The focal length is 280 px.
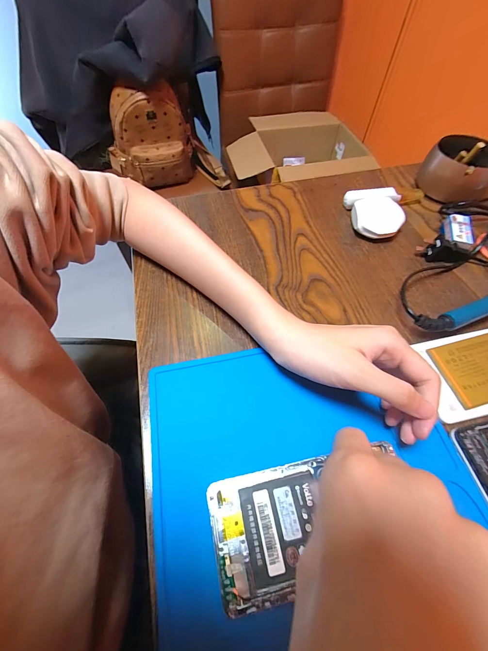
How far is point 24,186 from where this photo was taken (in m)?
0.20

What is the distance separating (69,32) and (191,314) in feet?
2.90

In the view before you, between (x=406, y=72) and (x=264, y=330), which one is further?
(x=406, y=72)

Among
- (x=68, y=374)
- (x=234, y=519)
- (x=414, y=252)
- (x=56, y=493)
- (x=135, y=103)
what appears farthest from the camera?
(x=135, y=103)

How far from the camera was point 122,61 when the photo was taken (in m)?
0.67

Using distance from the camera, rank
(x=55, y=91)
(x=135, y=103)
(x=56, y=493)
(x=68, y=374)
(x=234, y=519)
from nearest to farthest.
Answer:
(x=234, y=519) → (x=56, y=493) → (x=68, y=374) → (x=135, y=103) → (x=55, y=91)

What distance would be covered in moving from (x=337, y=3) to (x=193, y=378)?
1.19 metres

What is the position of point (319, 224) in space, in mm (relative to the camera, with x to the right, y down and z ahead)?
(96, -128, 351)

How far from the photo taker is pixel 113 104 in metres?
0.74

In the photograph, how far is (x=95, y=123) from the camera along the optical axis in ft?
2.76

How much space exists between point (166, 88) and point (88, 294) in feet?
2.94

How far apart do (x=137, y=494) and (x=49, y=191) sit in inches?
15.44

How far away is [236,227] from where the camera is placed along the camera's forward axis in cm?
34.9

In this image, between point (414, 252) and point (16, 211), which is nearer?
point (16, 211)

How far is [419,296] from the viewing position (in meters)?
0.29

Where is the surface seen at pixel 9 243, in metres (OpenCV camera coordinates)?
(-0.171, -0.060, 0.200)

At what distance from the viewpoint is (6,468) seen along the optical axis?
19.2cm

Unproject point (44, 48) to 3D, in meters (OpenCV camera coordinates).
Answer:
(-0.530, -0.737, 0.732)

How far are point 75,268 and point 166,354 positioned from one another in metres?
1.26

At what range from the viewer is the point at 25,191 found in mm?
199

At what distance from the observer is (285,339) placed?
0.690ft

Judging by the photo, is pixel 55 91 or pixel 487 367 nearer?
pixel 487 367

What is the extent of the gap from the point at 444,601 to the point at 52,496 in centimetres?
26.9
